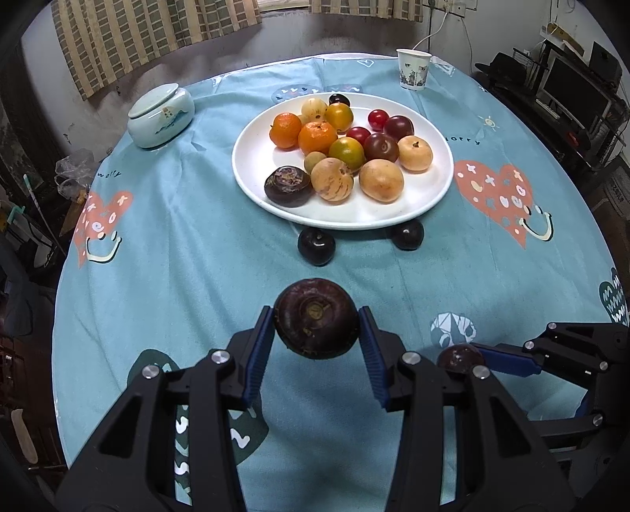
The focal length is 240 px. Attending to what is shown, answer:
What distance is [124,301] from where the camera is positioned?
0.656 ft

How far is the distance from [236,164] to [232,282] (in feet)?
0.41

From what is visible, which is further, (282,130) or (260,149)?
(260,149)

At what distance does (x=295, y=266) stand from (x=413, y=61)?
0.44 metres

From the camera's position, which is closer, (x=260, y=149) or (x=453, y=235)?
(x=453, y=235)

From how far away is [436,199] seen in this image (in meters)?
0.20

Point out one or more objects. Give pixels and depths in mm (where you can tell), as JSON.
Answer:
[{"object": "paper cup", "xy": [412, 69], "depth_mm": 343}, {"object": "white plate", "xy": [252, 158], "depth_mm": 270}, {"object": "dark brown water chestnut", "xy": [316, 317]}, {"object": "lidded pale ceramic jar", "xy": [162, 116], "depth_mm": 297}]

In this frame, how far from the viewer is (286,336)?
0.11m

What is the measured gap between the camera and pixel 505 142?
0.29 m

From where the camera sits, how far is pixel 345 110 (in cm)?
27.6

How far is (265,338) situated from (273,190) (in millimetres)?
155

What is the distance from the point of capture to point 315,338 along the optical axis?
107mm

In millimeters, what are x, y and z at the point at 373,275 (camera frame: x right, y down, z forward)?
(51, 22, 207)

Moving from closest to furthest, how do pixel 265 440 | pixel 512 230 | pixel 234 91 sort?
pixel 265 440 → pixel 512 230 → pixel 234 91

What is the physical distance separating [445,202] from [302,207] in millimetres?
159

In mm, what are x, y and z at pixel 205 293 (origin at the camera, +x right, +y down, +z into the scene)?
(-100, 40, 204)

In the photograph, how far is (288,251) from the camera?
0.22 m

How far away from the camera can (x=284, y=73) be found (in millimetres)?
429
